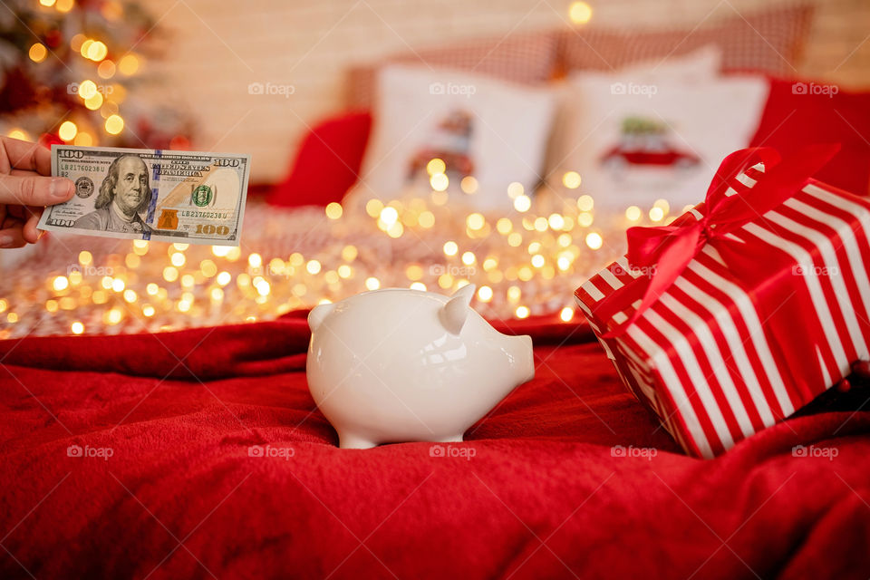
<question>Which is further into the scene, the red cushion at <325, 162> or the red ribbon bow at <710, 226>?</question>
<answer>The red cushion is the farther one.</answer>
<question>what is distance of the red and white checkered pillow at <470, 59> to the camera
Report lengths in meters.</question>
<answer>1.558m.</answer>
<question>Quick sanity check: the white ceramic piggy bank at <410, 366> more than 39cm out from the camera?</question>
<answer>yes</answer>
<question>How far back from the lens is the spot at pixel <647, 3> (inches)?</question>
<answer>That's 61.9in.</answer>
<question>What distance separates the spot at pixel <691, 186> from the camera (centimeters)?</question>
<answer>Somewhere near 124.4cm.</answer>
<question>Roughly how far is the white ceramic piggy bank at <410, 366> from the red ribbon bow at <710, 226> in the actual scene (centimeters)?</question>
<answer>Somewhere around 25.9cm.</answer>
